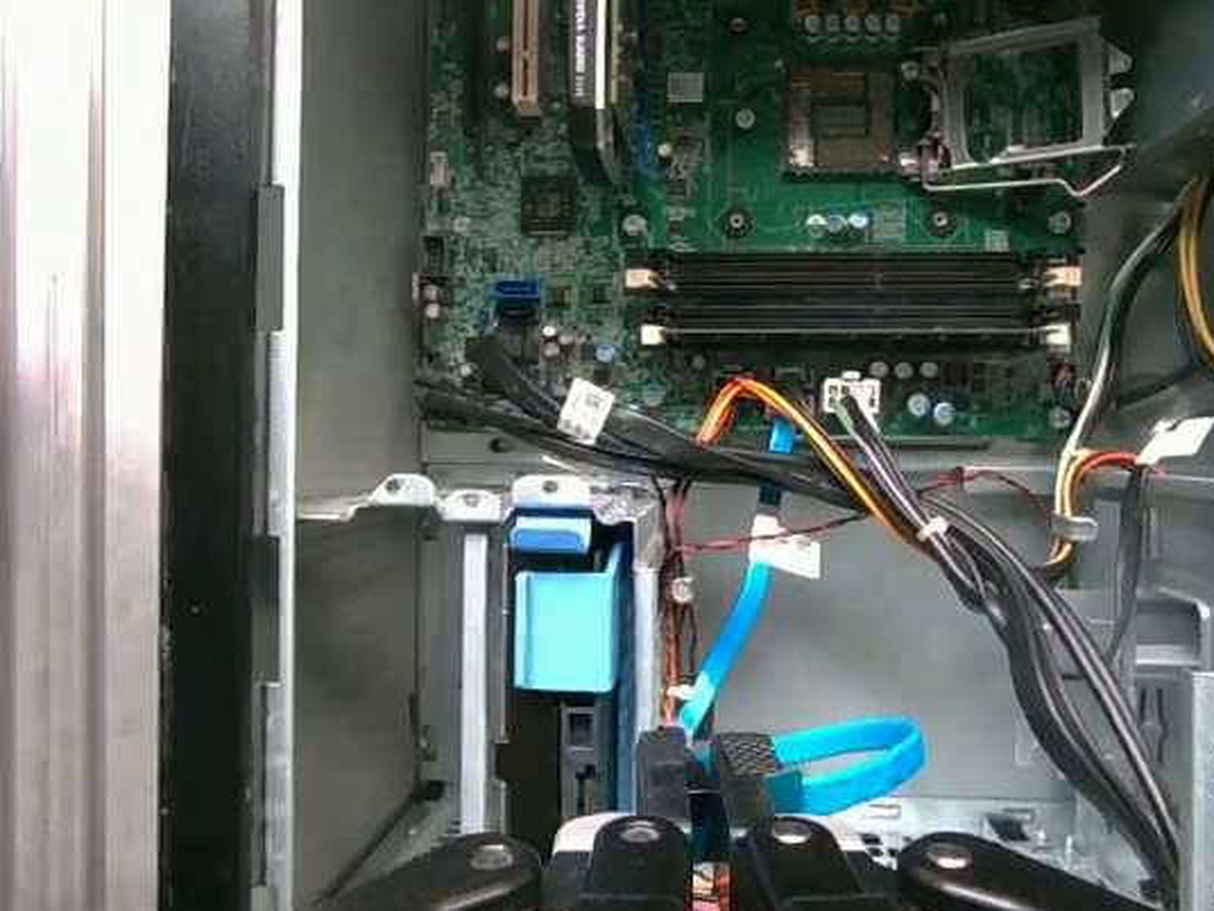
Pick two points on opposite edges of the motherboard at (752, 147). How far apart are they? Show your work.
Real size ≈ 24.8 cm
Edge pixels: (431, 137), (1117, 160)
Size in the image = √((1117 − 431)² + (160 − 137)²) = 686 px
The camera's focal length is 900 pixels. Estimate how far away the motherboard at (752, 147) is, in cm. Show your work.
Distance = focal length × real size / size in the image = 900 × 24.8 / 686 = 32.5 cm
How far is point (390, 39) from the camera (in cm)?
30.9
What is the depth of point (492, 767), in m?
0.21
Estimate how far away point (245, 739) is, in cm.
19.0
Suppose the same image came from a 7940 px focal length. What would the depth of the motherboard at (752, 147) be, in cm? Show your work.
Distance = focal length × real size / size in the image = 7940 × 24.8 / 686 = 287.0 cm
